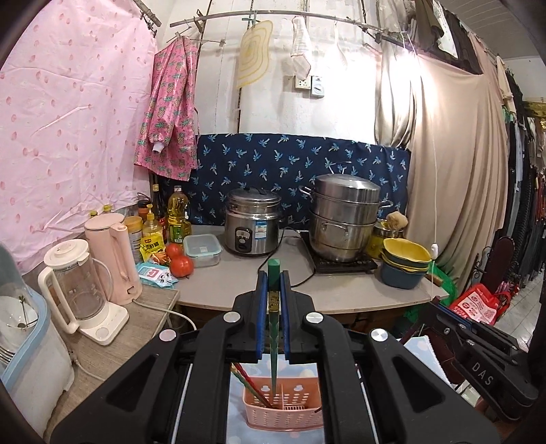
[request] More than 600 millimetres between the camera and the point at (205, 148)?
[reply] Yes
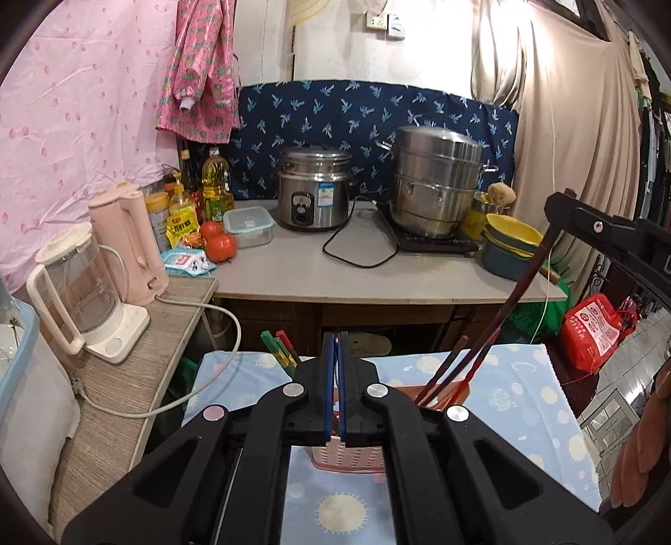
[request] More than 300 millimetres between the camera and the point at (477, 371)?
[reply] Yes
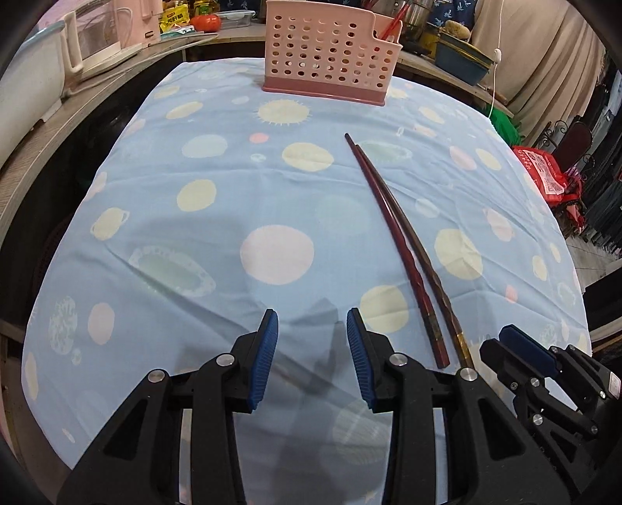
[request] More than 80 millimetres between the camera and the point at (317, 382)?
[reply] Yes
